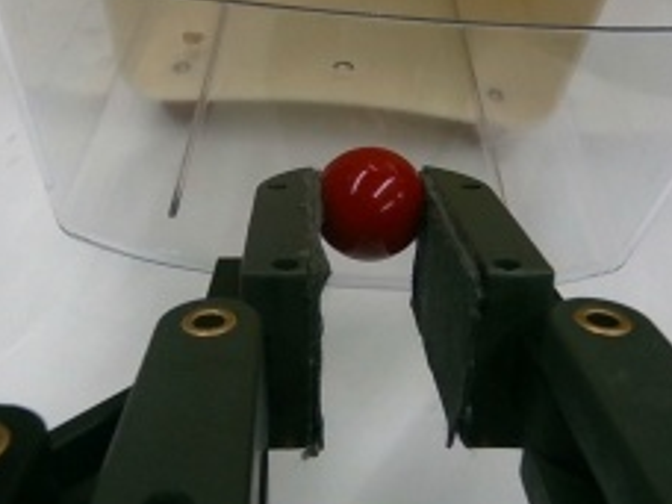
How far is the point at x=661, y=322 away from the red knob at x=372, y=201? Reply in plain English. The 3D distance between the point at x=661, y=322 and the red knob at x=372, y=201 comes to 10.7cm.
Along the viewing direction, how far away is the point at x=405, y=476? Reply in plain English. The point at x=405, y=476 sits 13.8cm from the camera.
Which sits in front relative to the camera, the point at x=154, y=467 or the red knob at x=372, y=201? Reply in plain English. Between the point at x=154, y=467 and the red knob at x=372, y=201, the one closer to the camera is the point at x=154, y=467.
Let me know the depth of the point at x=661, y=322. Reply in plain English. The point at x=661, y=322 has a depth from the camera of 16.9cm.
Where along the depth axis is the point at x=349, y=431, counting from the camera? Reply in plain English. The point at x=349, y=431 is at a depth of 14.2cm.
